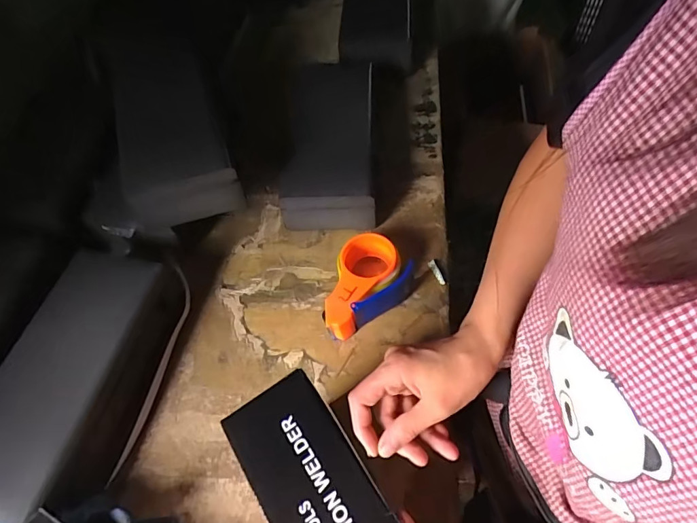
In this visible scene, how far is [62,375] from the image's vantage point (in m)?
0.688

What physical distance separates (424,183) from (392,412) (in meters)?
0.474

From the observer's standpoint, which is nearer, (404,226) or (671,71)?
(671,71)

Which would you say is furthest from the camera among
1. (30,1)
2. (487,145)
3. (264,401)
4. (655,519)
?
(487,145)

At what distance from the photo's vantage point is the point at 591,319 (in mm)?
230

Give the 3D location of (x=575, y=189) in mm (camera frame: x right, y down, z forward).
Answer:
(132, -42, 251)

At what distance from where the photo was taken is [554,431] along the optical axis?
0.297 m

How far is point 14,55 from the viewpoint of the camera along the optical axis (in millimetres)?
728

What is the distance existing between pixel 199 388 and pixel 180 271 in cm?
20.0

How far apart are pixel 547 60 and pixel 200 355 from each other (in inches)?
59.14

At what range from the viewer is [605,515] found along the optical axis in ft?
0.865

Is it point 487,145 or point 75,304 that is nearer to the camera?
point 75,304

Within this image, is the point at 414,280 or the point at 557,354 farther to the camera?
the point at 414,280

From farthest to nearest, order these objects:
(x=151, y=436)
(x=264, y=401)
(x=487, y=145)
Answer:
(x=487, y=145)
(x=151, y=436)
(x=264, y=401)

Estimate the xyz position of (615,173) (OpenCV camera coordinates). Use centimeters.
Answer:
(13.6, -4.5, 21.9)

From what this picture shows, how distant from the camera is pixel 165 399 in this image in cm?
59.2

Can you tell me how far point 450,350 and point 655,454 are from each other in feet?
0.548

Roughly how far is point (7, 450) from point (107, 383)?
11.01 inches

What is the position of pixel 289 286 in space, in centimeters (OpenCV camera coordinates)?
(-9.2, 3.9, 67.4)

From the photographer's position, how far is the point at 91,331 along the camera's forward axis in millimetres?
684

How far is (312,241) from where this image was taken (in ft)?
2.336

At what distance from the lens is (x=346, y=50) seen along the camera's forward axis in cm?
80.5

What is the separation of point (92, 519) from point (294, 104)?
2.445 ft
